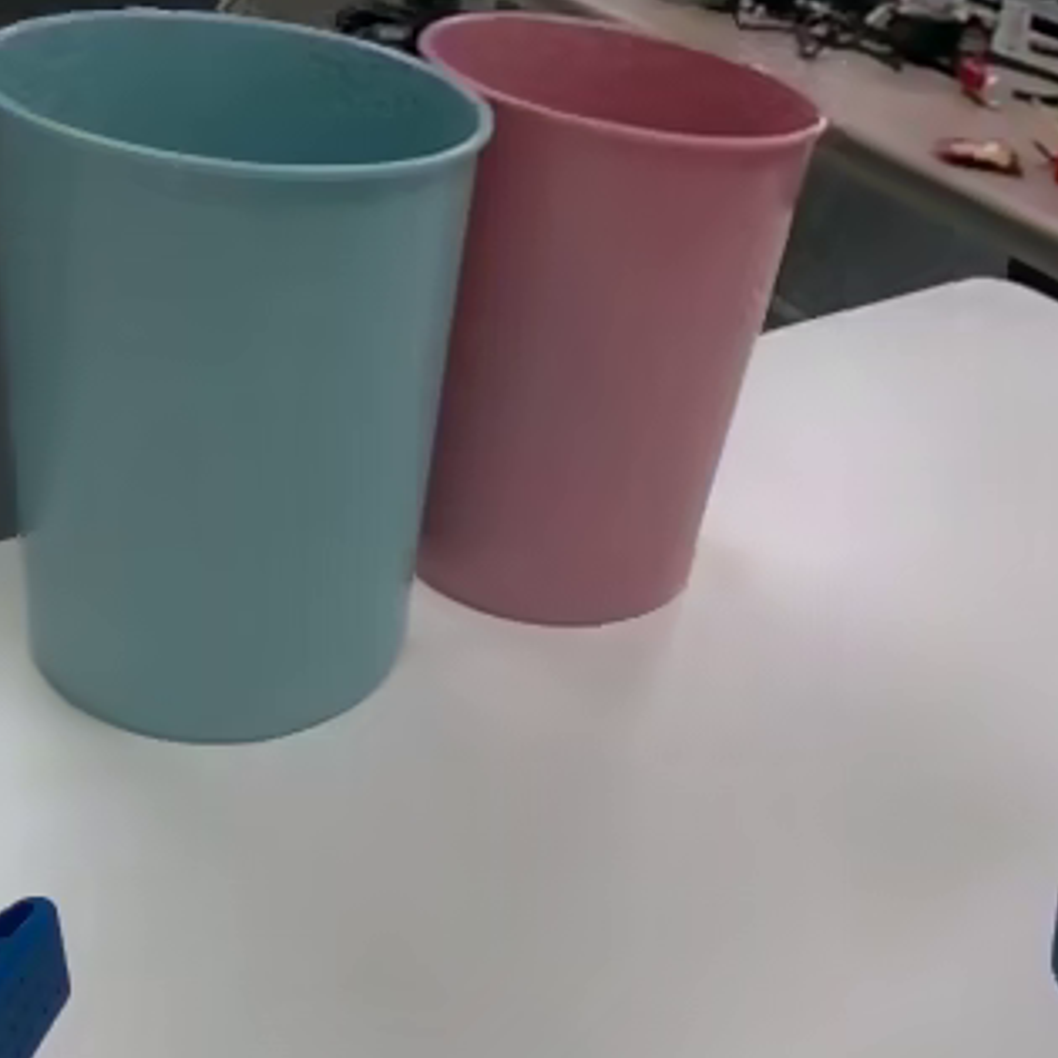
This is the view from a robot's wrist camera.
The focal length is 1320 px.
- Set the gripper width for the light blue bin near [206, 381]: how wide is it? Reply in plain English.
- It measures about 14.6 centimetres.
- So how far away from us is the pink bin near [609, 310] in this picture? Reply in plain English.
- It's roughly 49.3 centimetres from the lens.
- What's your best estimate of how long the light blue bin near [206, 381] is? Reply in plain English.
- Roughly 26.7 centimetres at its longest.
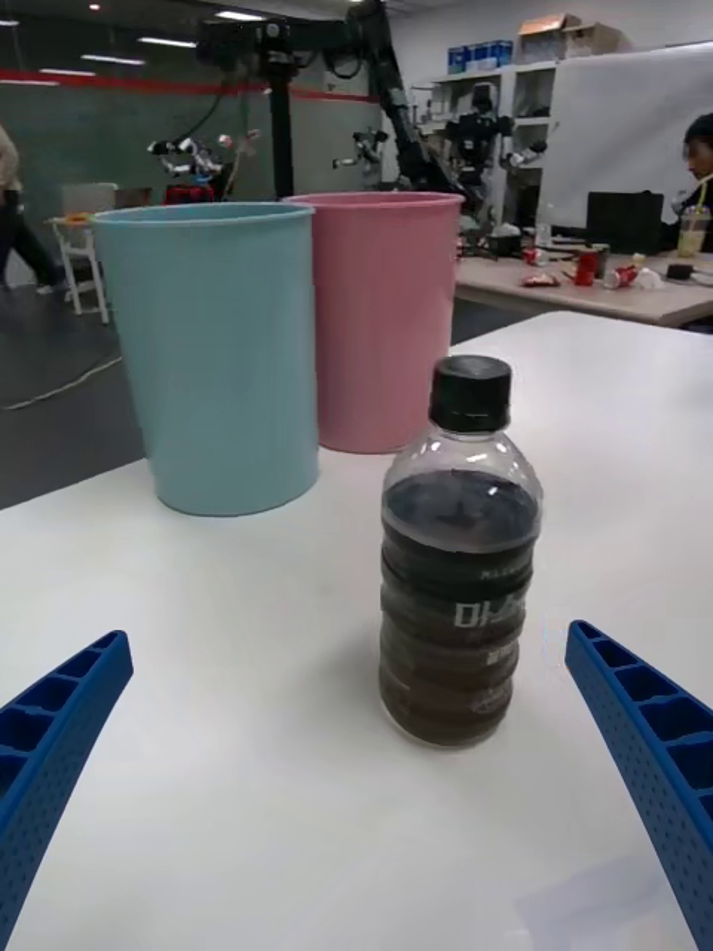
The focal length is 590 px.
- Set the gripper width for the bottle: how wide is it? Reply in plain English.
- It measures about 6.3 centimetres.
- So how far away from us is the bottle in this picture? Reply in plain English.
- It's roughly 22.7 centimetres from the lens.
